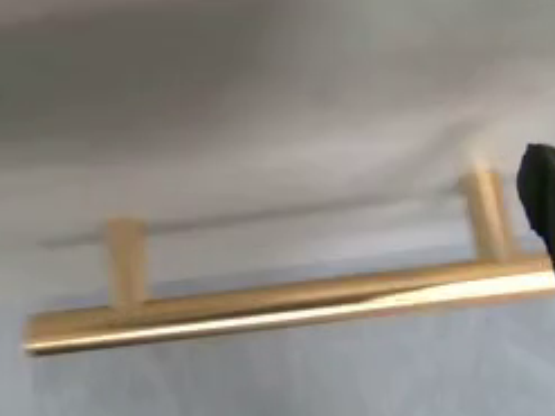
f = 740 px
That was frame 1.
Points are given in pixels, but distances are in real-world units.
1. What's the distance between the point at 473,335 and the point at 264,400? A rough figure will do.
191 mm
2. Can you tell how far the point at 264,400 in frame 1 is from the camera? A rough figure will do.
661 mm
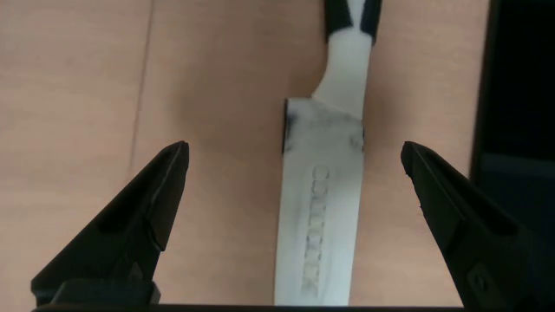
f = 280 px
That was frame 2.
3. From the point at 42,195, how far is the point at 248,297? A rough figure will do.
161 mm
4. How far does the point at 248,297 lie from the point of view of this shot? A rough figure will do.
199 mm
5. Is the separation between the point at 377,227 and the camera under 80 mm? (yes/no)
no
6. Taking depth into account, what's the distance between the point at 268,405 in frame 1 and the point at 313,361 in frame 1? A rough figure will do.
56 mm
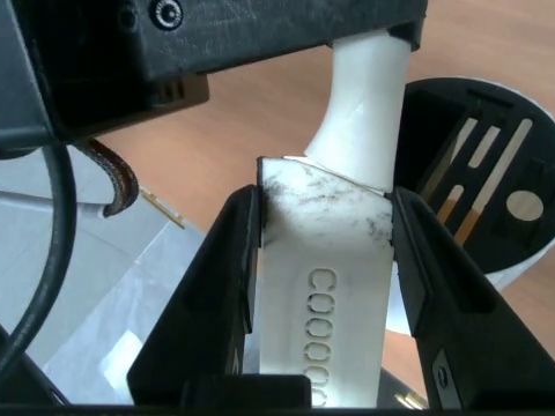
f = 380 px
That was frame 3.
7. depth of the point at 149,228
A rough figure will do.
1439 mm
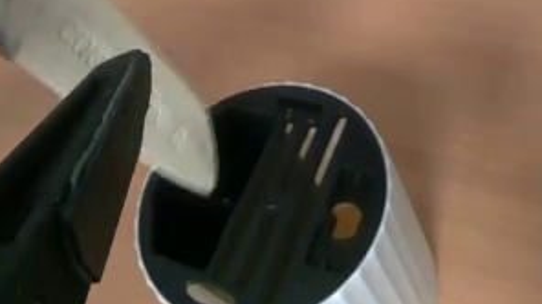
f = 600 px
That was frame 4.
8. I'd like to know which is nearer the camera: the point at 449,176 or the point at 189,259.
the point at 189,259
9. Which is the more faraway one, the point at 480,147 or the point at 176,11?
the point at 176,11
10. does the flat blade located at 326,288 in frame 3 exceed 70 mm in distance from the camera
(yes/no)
yes
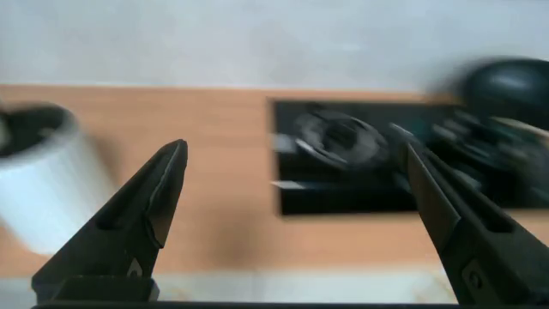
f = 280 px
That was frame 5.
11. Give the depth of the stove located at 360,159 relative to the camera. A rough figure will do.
701 mm
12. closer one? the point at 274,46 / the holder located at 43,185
the holder located at 43,185
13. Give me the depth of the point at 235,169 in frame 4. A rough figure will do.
375 mm
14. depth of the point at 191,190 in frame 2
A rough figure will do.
198 mm
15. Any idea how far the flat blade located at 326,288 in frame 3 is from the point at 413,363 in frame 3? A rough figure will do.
310 mm
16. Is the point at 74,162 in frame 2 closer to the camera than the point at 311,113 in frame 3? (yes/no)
yes
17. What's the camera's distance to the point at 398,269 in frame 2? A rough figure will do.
202 mm
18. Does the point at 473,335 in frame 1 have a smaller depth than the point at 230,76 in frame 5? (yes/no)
yes
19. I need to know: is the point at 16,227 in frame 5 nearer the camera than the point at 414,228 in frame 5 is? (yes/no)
yes
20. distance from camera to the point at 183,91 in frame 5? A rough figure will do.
835 mm
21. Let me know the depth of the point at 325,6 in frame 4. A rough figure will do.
711 mm
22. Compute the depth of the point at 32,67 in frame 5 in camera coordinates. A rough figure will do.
832 mm
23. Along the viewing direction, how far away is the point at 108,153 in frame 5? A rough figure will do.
635 mm
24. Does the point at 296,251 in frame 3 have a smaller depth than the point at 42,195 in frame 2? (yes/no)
yes
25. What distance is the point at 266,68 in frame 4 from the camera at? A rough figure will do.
685 mm
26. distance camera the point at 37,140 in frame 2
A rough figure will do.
197 mm
